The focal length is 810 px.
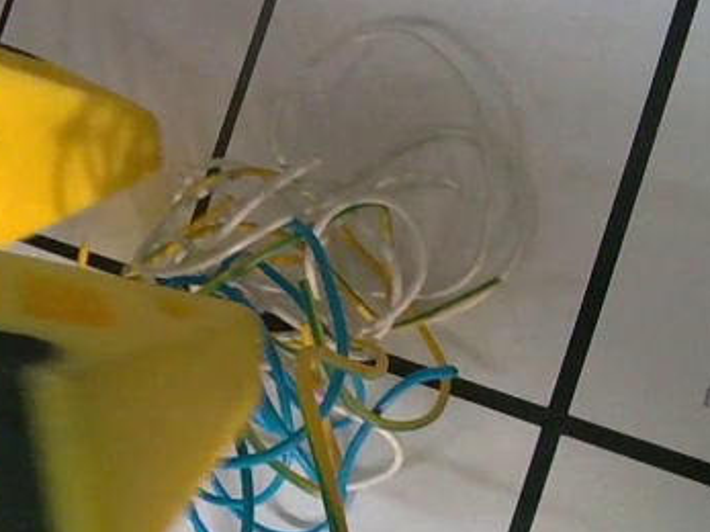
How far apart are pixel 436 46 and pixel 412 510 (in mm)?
103

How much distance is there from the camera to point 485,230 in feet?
0.564

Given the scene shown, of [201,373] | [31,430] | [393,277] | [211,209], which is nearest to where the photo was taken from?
[31,430]

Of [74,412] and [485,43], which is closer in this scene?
[74,412]

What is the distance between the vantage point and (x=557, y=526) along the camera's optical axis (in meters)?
0.154

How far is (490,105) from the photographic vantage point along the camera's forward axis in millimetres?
177

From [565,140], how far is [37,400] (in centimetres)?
12.7

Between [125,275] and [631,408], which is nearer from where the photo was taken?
[631,408]

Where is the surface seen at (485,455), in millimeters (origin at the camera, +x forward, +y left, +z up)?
(162, -26, -38)

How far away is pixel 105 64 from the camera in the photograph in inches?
9.07

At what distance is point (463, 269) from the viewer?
173 mm

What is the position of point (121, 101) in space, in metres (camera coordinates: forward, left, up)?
(0.183, 0.053, 0.037)

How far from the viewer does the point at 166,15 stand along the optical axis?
8.81 inches

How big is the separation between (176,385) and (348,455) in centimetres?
8.9

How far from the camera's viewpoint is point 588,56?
170mm

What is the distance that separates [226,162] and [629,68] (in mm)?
97

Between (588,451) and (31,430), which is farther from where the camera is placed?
(588,451)

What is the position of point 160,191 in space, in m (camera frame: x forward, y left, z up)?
(0.213, 0.051, 0.020)

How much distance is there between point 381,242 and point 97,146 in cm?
6.8

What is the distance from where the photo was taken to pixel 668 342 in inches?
5.99

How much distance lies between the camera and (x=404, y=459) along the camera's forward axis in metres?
0.169

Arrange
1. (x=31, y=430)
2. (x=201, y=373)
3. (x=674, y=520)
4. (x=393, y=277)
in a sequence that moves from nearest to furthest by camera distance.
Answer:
(x=31, y=430) → (x=201, y=373) → (x=674, y=520) → (x=393, y=277)

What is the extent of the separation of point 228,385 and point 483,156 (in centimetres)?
9.5
